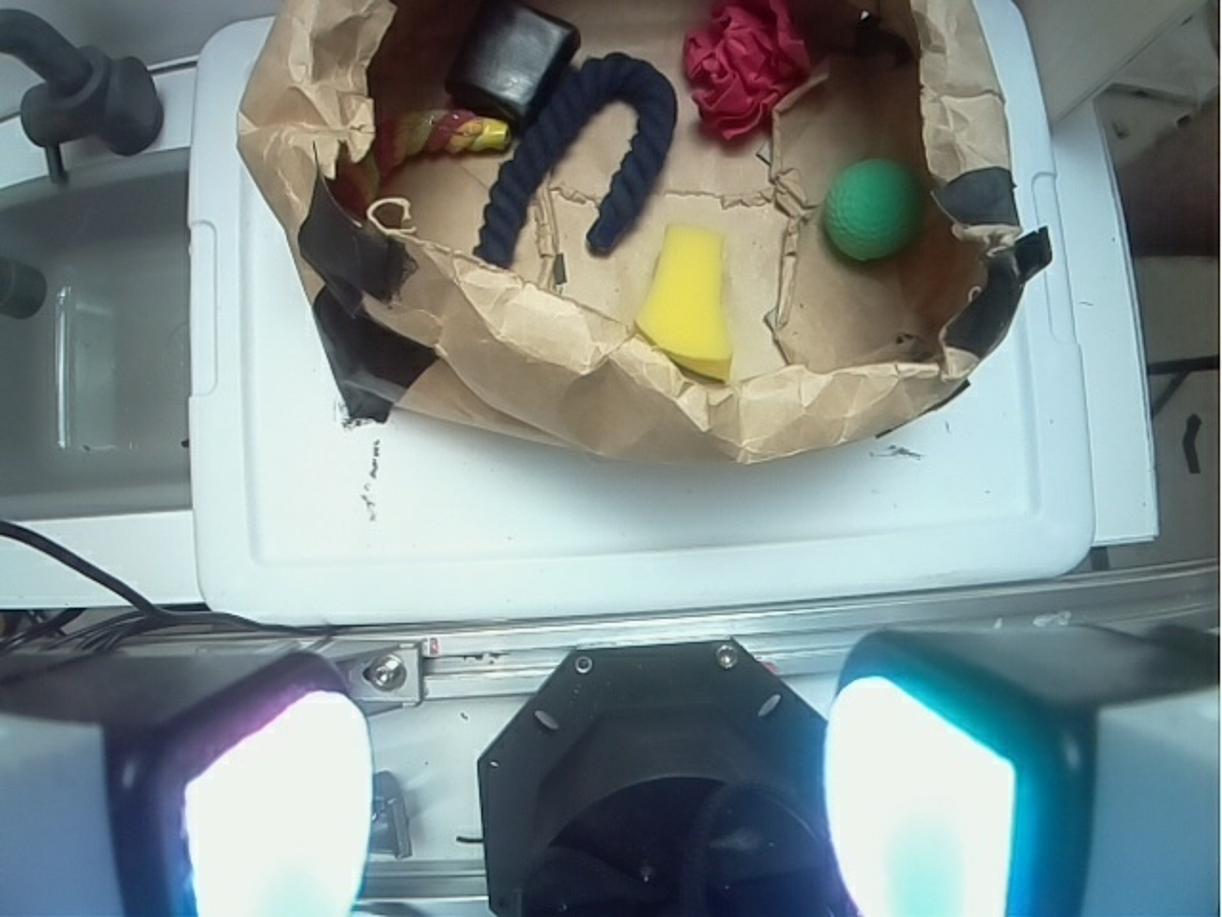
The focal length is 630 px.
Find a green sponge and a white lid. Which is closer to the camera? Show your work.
Green sponge: pixel (871, 211), depth ≈ 25.2 cm
White lid: pixel (573, 518), depth ≈ 27.8 cm
Depths: 25.2 < 27.8
Closer to the camera: green sponge
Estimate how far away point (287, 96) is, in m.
0.184
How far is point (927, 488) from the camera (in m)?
0.276
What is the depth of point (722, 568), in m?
0.275
